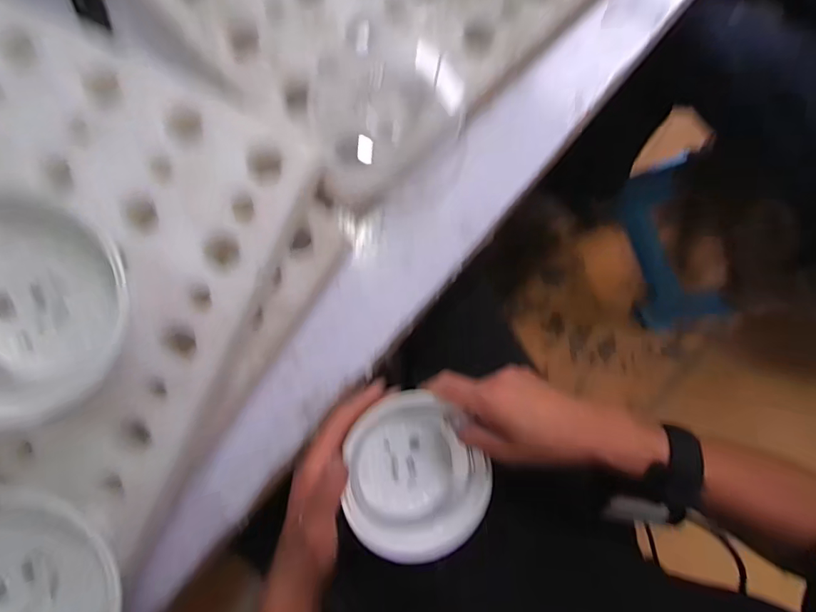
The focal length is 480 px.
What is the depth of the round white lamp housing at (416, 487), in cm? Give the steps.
Endpoints: (416, 389), (416, 564)
Physical size ≈ 13.7 cm
Size in pixels = 564 - 389 = 175 px
Depth = focal length × physical size / size in pixels = 480 × 13.7 / 175 = 37.6 cm
